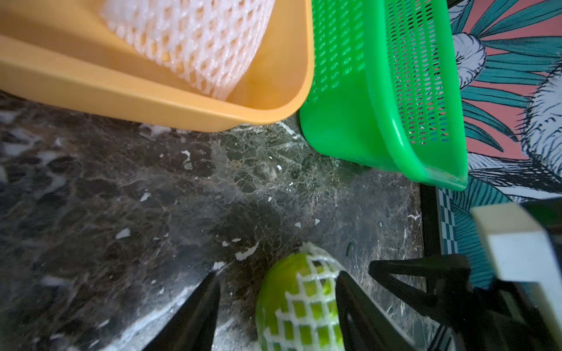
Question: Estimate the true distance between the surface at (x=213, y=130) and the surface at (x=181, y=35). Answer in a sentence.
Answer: I get 0.048 m.

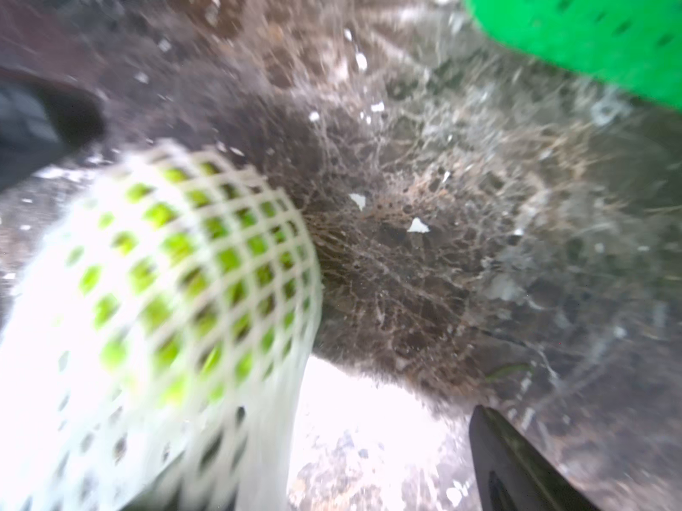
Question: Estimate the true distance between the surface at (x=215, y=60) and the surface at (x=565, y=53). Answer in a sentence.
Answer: I get 0.148 m.

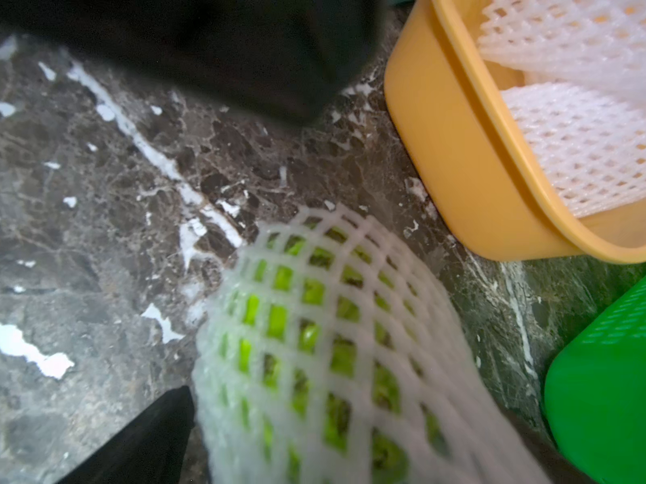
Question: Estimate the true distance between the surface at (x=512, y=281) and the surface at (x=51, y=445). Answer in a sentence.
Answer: I get 0.237 m.

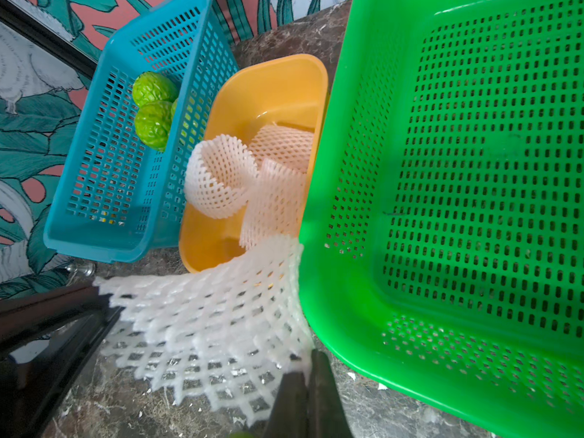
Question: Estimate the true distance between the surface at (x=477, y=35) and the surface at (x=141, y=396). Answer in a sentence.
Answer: I get 0.588 m.

